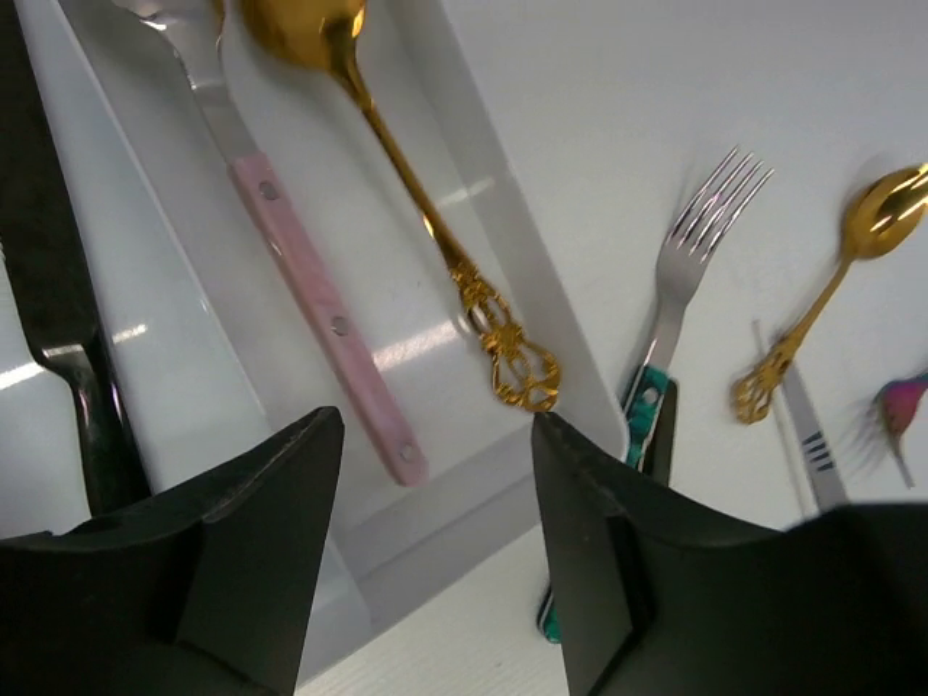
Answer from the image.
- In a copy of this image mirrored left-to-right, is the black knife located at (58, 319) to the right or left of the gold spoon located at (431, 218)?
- right
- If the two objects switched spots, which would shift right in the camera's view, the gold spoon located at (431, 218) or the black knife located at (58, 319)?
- the black knife
